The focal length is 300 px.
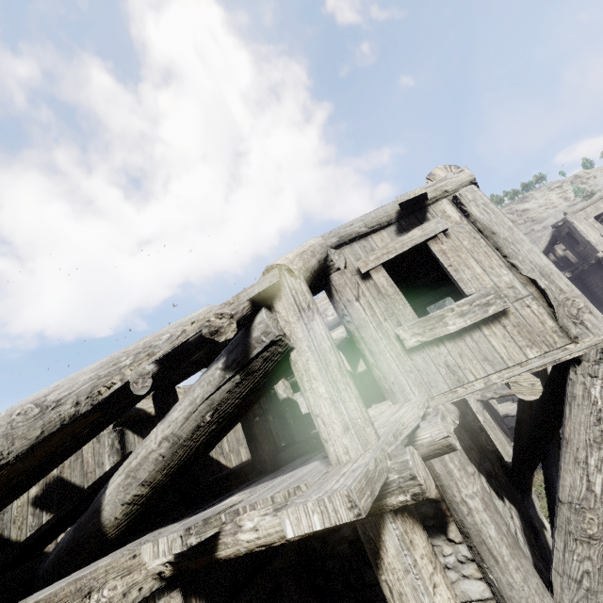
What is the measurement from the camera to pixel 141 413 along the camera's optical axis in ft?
26.9

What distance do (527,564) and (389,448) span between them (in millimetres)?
2879

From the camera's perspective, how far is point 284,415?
12750mm

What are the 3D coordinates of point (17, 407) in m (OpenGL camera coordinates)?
(-2.52, -0.94, -2.67)

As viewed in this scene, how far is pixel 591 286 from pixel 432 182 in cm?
2262

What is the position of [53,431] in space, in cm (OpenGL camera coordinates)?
(-223, -117, -271)

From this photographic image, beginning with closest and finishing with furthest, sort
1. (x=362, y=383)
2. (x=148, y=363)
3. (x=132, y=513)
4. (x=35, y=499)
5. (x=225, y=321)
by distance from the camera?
(x=225, y=321), (x=148, y=363), (x=132, y=513), (x=35, y=499), (x=362, y=383)

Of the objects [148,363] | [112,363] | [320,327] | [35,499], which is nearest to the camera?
[320,327]

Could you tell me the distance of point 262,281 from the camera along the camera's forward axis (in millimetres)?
2607

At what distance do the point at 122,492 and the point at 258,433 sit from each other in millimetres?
2249

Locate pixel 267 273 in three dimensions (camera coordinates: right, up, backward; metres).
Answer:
(-0.32, 0.26, -2.77)

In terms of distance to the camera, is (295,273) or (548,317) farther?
(548,317)

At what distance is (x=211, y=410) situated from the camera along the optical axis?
2668 mm

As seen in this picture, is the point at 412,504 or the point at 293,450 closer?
the point at 412,504

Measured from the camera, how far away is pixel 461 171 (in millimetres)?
4262

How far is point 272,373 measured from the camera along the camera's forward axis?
258cm

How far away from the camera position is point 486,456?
5.61 metres

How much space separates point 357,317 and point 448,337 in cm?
123

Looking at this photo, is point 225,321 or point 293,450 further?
point 293,450

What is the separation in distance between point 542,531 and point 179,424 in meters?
6.65

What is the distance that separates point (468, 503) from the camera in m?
3.48

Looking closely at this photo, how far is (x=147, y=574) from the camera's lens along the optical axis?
2.76 metres

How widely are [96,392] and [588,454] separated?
5185mm
